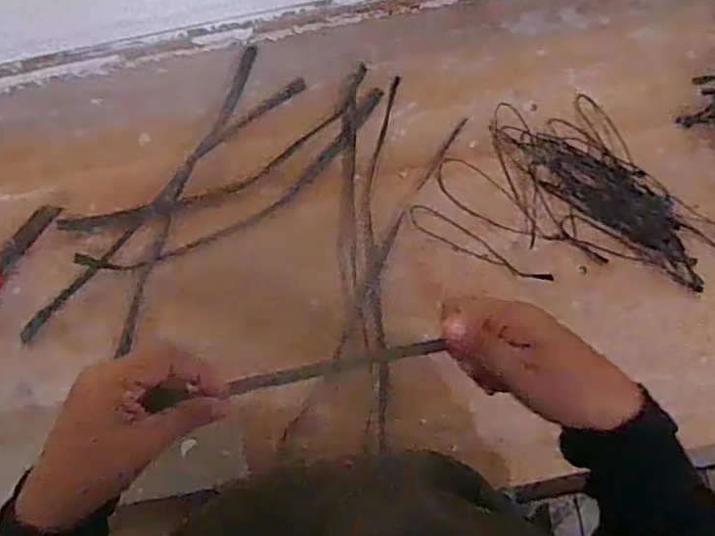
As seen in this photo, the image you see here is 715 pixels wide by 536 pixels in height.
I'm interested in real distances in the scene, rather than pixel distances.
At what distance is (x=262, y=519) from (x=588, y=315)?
335 millimetres

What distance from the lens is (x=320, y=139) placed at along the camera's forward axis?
0.602 meters

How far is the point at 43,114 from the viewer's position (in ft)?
2.044

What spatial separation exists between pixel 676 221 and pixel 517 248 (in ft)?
0.484

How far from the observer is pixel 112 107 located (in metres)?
0.621

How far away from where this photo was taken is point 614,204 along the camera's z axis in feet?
1.923

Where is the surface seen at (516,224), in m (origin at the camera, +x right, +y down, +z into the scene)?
(0.149, -0.040, 0.588)

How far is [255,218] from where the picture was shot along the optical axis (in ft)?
1.937

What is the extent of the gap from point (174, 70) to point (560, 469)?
51.2cm

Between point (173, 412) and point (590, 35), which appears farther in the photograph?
point (590, 35)

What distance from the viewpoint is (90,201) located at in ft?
1.972

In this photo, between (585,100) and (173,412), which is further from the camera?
(585,100)

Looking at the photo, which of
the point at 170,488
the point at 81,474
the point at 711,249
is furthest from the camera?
the point at 711,249

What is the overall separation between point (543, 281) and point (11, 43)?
1.723 ft

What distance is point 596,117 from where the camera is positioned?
24.04 inches

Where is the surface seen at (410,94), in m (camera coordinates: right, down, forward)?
(0.051, -0.169, 0.613)

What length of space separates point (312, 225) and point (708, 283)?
36.6 cm

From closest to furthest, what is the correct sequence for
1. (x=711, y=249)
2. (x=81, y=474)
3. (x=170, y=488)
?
(x=81, y=474)
(x=170, y=488)
(x=711, y=249)

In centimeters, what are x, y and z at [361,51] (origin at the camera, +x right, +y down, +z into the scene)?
(0.4, -21.4, 62.3)

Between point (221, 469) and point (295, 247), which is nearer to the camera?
point (221, 469)

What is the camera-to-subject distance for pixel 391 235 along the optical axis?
1.914 ft

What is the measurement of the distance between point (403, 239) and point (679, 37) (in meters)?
0.345

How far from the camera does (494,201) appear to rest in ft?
1.946
